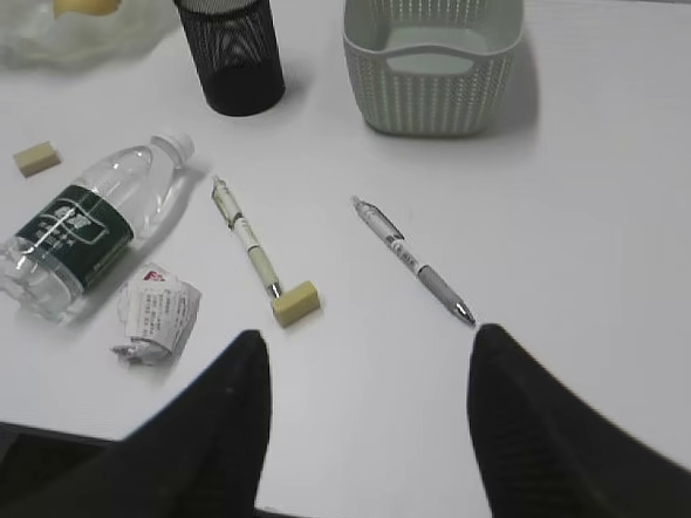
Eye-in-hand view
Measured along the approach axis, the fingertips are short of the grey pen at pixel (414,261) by 27.9 cm.
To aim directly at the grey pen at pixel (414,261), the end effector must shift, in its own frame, down.
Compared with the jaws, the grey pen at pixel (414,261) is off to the right.
